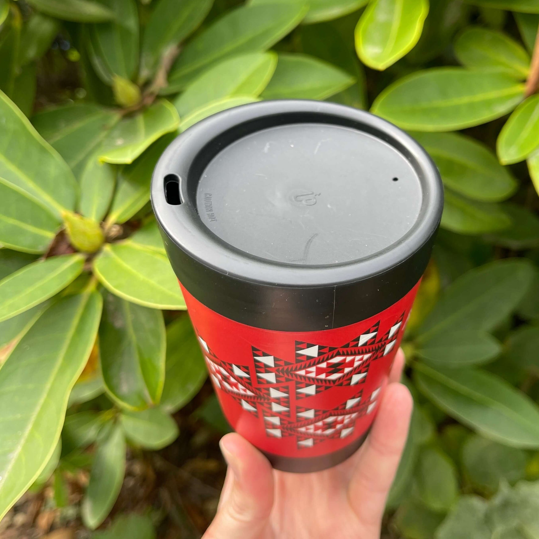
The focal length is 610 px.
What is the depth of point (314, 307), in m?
0.20
